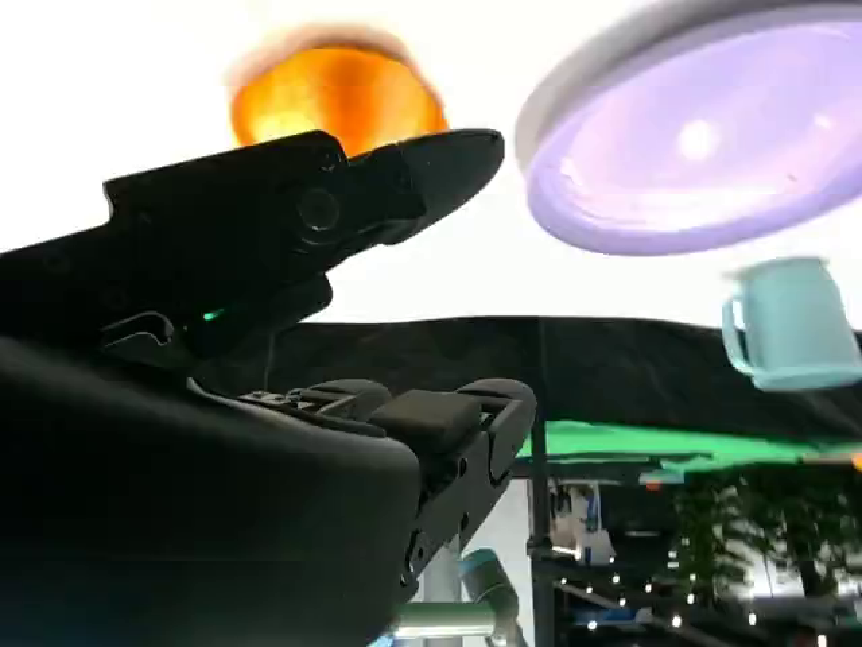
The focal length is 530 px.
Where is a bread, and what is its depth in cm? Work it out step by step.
Location: (338, 95)
Edges: (240, 89), (442, 111)
Apparent span = √((442 − 240)² + (111 − 89)²) = 203 px
Physical span ≈ 9.6 cm
Distance from the camera = focal length × physical span ÷ apparent span = 530 × 9.6 ÷ 203 = 25.1 cm
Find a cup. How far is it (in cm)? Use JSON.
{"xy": [795, 325], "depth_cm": 42.1}
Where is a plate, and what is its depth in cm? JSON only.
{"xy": [701, 142], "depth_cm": 28.8}
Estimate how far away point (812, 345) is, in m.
0.413
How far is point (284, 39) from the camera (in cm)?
22.0
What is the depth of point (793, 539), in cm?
371.4
